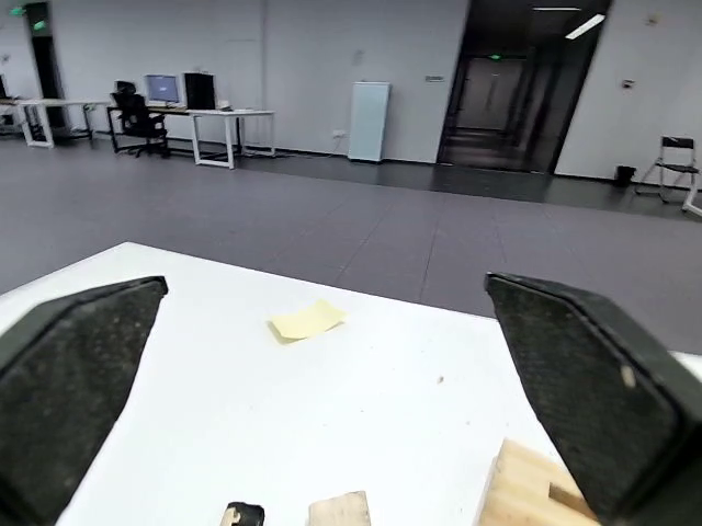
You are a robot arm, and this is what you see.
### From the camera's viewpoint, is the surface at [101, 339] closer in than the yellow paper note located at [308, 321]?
yes

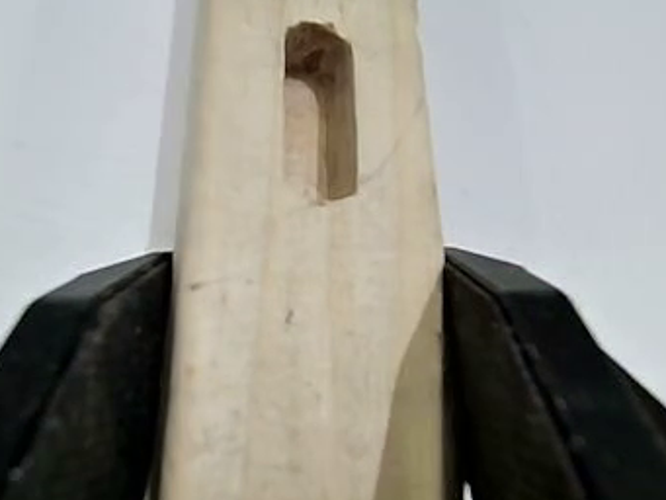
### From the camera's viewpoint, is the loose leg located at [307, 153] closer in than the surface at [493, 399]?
no

